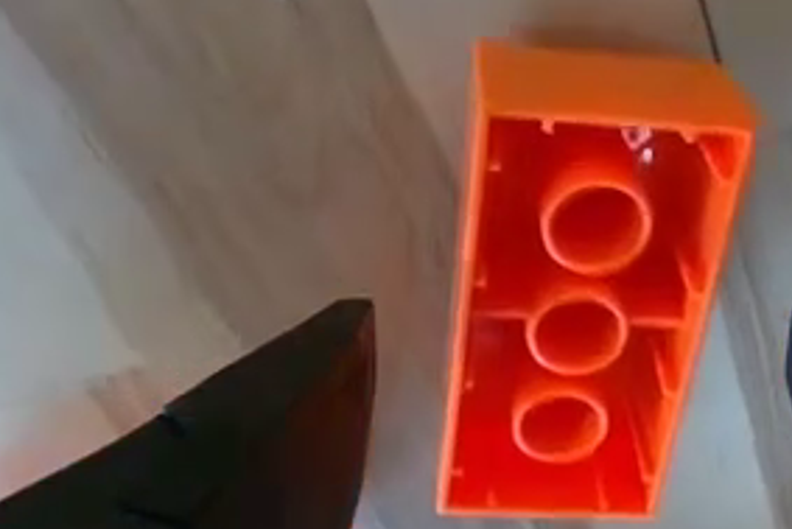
how long the orange-red block seen at 611,135 in real life
I need it in m. A rough figure will do. Format: JSON
=> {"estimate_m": 0.07}
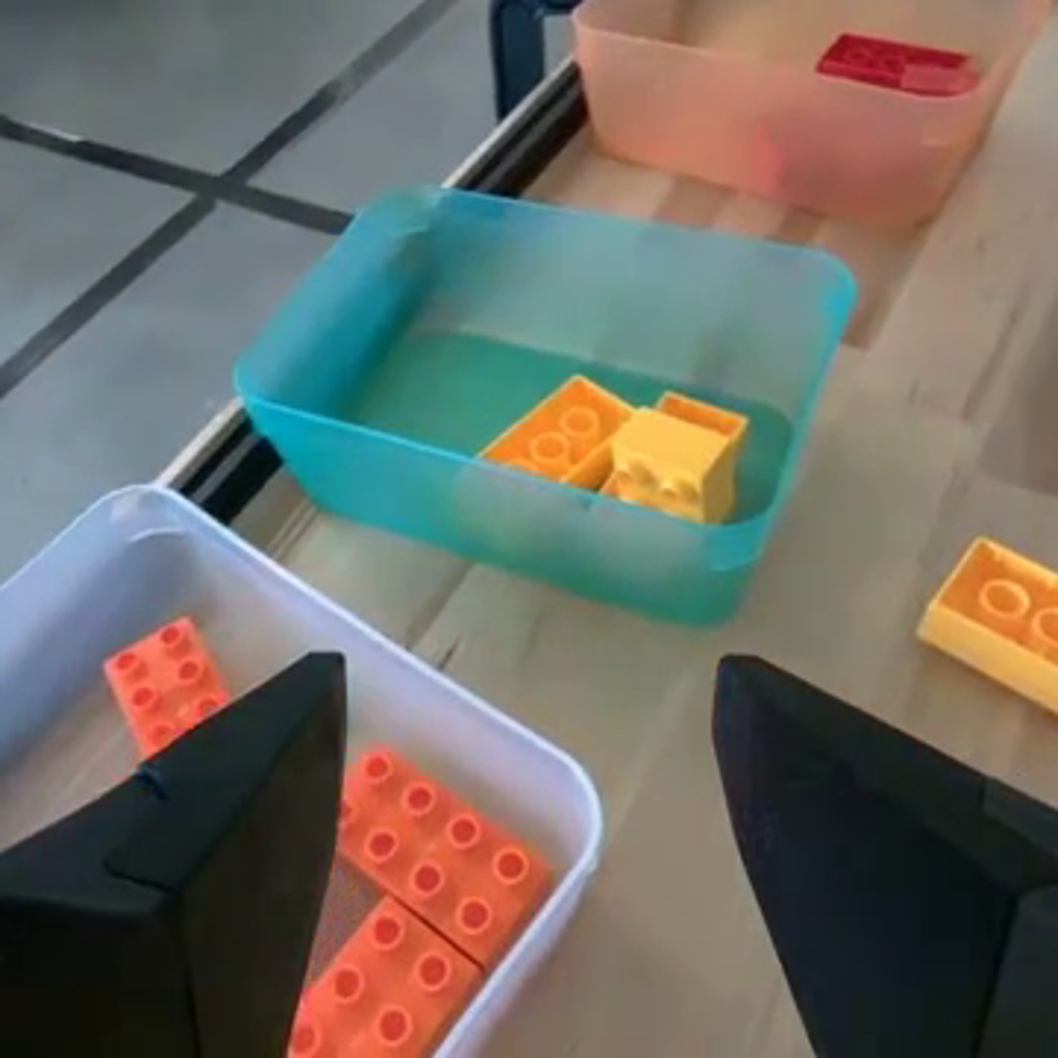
how long the teal bin in real life
I need it in m. A rough figure will do. Format: JSON
=> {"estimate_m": 0.20}
